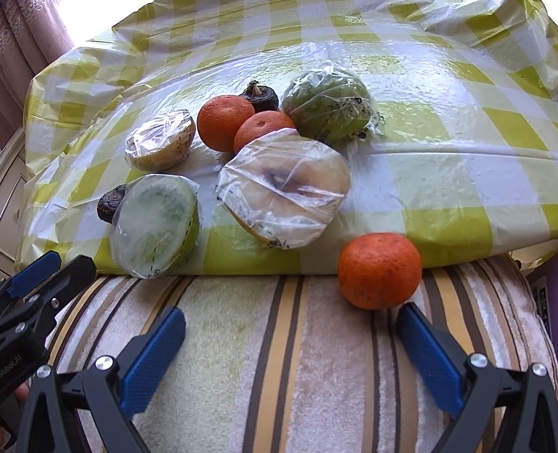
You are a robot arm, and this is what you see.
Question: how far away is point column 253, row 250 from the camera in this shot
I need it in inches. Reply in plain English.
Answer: That's 5.5 in.

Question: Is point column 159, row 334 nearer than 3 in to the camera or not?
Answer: no

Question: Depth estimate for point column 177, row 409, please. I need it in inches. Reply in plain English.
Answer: It's roughly 3.4 in from the lens.

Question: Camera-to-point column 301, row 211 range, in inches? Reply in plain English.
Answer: The camera is 4.5 in from point column 301, row 211.

